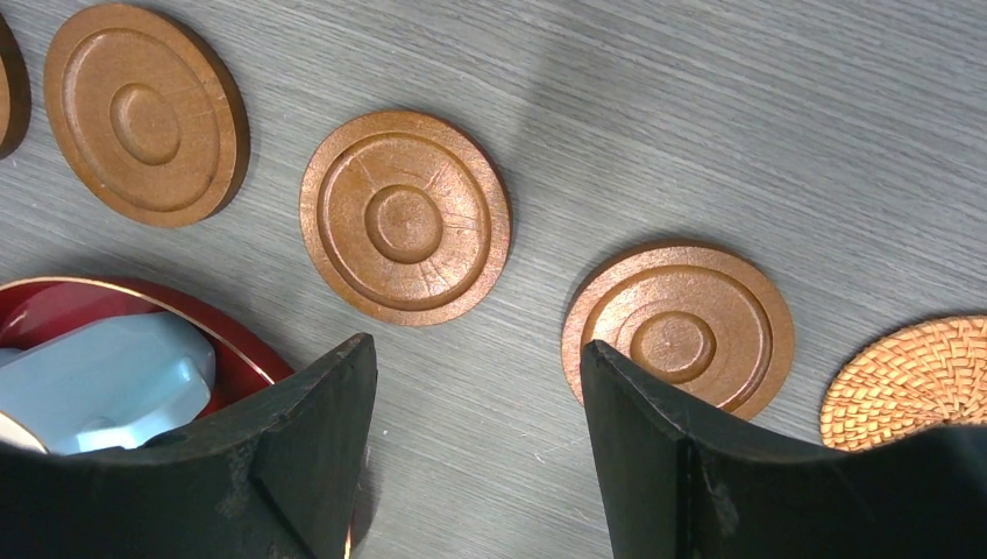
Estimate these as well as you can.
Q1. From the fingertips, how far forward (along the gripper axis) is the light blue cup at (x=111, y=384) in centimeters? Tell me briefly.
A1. 3.3 cm forward.

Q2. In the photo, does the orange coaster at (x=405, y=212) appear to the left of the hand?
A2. Yes

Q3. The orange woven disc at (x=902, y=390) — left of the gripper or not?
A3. No

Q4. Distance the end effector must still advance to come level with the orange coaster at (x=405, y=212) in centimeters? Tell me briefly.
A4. Roughly 10.8 cm ahead of the tips.

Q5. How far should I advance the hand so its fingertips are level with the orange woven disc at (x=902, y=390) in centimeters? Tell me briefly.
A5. 3.2 cm more.

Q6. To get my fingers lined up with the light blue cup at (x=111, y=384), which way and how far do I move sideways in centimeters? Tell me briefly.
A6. 17.4 cm to the left, approximately.

